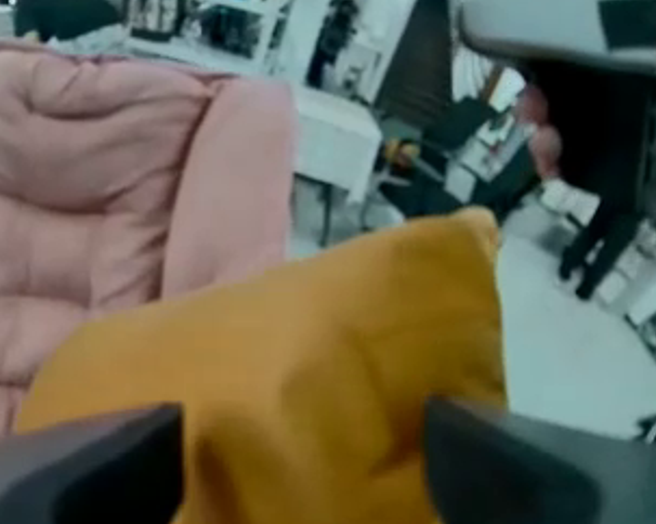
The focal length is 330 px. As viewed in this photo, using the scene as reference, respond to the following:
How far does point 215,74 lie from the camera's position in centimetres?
42.3

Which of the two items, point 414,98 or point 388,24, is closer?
point 388,24

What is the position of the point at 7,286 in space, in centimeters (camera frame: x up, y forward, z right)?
(-4.3, 35.0, -46.4)

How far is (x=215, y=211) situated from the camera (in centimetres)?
39.9

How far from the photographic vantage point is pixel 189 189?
1.342 ft

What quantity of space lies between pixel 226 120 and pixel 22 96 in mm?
292

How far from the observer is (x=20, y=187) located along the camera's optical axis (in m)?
0.341

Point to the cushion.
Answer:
(321, 384)

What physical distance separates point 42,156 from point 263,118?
0.315m

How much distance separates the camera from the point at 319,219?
70.94 inches

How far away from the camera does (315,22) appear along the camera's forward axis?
1.976 meters

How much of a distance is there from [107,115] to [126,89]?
4.4 cm

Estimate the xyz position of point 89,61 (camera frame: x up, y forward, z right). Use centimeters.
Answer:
(28.5, 34.6, -33.6)

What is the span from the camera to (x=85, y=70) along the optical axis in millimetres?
334

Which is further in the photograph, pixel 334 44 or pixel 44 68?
pixel 334 44

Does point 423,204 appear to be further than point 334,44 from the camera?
No

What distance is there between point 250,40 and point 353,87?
6.769ft

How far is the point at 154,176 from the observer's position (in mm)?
408
